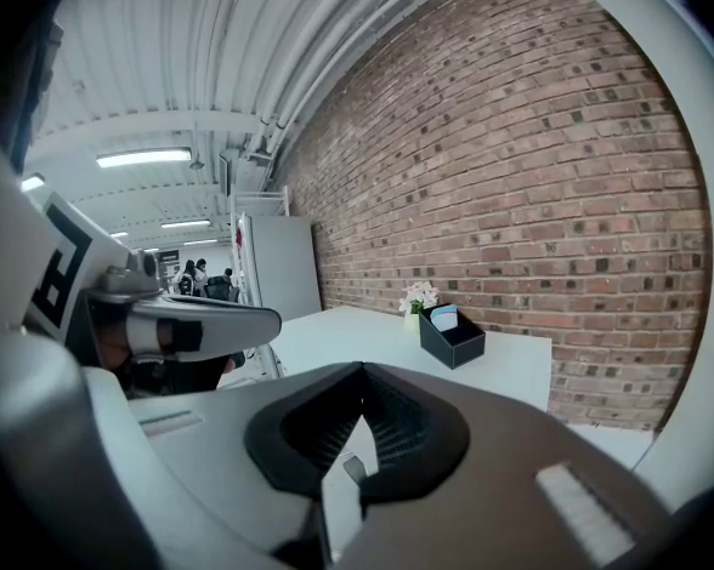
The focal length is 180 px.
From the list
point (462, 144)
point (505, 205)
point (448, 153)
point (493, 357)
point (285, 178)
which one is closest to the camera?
point (493, 357)

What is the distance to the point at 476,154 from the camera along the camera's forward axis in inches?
19.55

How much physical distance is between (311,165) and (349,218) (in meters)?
0.770

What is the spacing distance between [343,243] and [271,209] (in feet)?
4.244

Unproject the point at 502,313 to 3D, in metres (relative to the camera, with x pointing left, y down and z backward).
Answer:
(-0.517, 0.108, -0.551)

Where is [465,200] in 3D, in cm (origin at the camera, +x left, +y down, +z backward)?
(-40.1, -31.0, -57.7)

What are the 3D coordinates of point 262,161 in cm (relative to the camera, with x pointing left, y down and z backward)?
(122.4, -156.7, -193.7)

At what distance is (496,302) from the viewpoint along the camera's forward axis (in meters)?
0.564

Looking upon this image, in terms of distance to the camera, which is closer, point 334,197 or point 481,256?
point 481,256

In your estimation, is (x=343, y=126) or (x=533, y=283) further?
(x=343, y=126)

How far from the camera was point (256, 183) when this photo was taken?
2.446m

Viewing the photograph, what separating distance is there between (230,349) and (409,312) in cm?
63.1

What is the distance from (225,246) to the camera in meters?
4.259

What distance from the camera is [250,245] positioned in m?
1.177

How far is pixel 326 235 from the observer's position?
4.618 feet

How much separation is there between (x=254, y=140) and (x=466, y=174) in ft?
7.081

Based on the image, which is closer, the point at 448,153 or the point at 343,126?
the point at 448,153

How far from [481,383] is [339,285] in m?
1.133

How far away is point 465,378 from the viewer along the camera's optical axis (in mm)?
382

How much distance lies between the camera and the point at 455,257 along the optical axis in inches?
25.98

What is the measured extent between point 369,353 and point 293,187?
1.925 metres

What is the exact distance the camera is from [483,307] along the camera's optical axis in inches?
23.76

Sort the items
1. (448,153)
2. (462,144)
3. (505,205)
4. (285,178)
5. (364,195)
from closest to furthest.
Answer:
(505,205)
(462,144)
(448,153)
(364,195)
(285,178)
